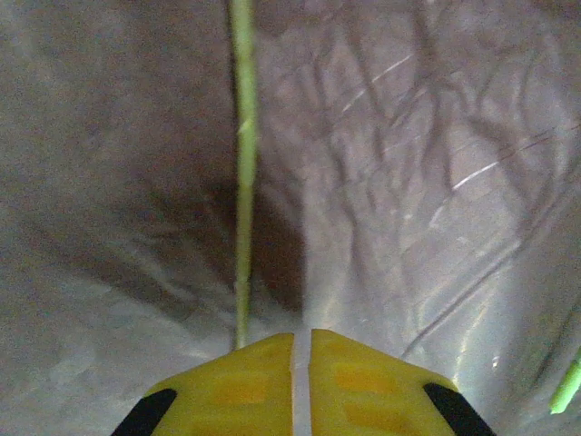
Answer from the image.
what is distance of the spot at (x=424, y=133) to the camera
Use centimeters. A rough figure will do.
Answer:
8
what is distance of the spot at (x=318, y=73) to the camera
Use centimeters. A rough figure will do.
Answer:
7
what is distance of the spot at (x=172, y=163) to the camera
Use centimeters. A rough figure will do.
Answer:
7
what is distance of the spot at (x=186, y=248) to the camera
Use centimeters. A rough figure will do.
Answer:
8
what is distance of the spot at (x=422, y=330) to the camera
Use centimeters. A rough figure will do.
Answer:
12
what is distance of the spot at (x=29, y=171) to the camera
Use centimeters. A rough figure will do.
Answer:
7
